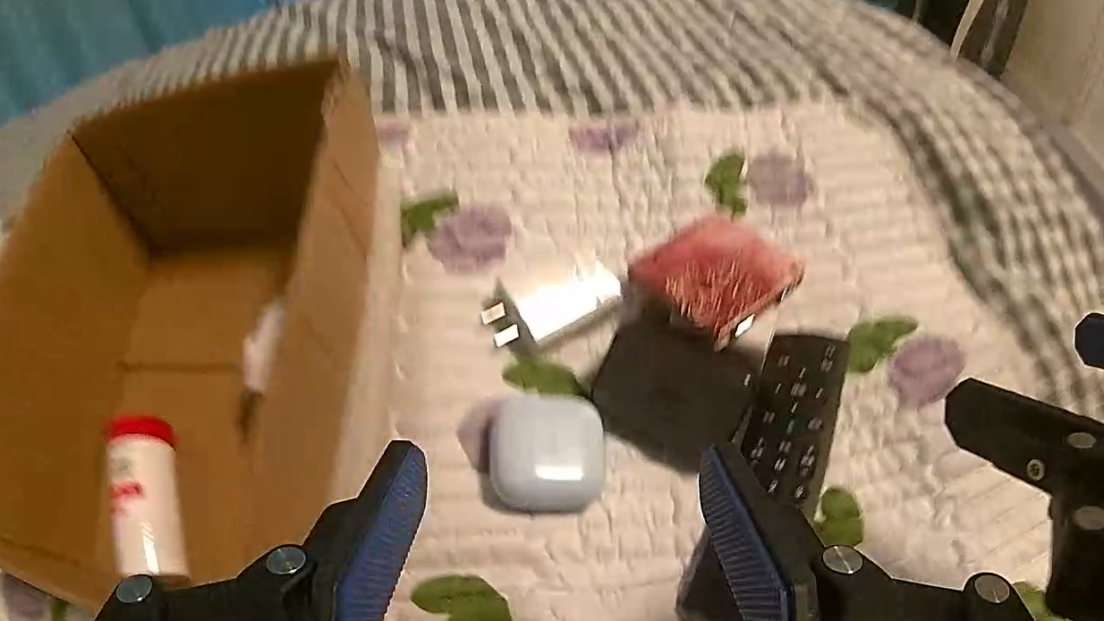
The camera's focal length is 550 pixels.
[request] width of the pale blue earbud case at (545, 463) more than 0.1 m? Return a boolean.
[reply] False
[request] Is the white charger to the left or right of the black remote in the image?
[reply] left
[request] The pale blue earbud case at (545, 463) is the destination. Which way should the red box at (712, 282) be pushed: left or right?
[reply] left
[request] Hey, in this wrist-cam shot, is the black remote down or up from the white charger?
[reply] down
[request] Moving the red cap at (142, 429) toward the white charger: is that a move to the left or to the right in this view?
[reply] right
